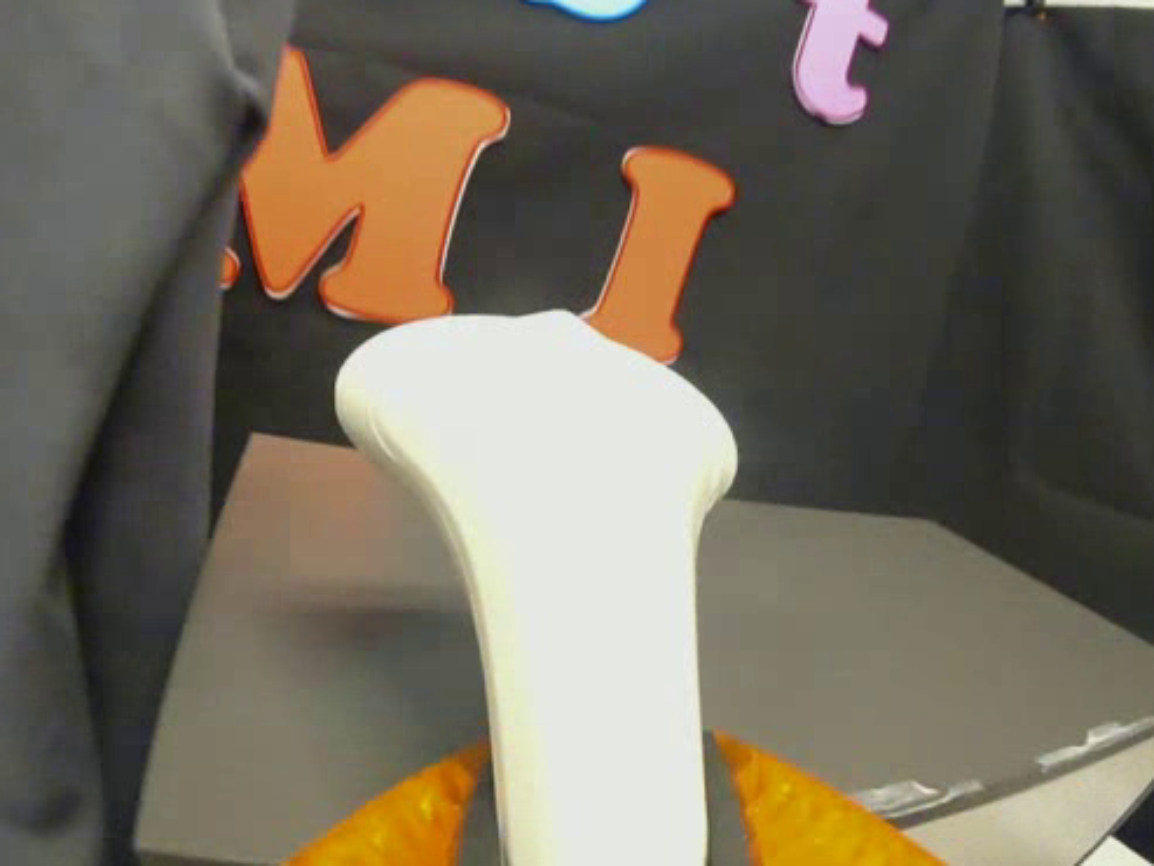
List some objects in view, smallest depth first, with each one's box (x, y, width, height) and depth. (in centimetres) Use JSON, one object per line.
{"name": "orange letter", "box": [241, 49, 267, 274], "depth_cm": 76.9}
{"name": "orange letter", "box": [585, 147, 150, 216], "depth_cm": 89.7}

